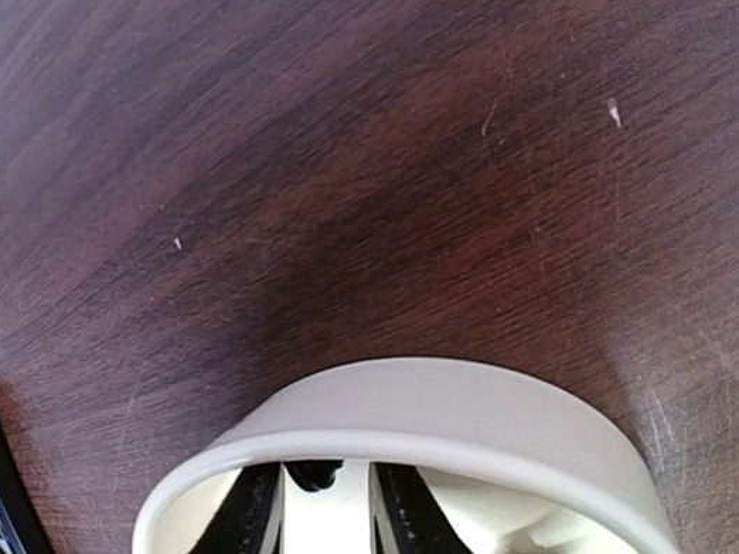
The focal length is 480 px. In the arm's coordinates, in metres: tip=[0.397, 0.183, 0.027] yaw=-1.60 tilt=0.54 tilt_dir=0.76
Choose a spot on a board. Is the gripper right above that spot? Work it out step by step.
Board: at (12, 524)
Going straight down, the gripper lands at: (353, 433)
Offset right in the image ~ -0.155 m
Offset up in the image ~ -0.090 m
Image right, in the arm's axes = (cos(yaw), sin(yaw)) = (cos(-1.60), sin(-1.60)) = (-0.029, -1.000)
Image up, in the arm's axes = (-sin(yaw), cos(yaw)) = (1.000, -0.029)
Move = offset right * image right + offset up * image up = -0.155 * (-0.029, -1.000) + (-0.090) * (1.000, -0.029) = (-0.086, 0.158) m
Target = tip + move = (0.397, 0.183) + (-0.086, 0.158) = (0.311, 0.341) m
Distance to move = sqrt((-0.086)**2 + 0.158**2) = 0.180 m
Lined up (within 0.02 m)? 0.180 >= 0.02, so no
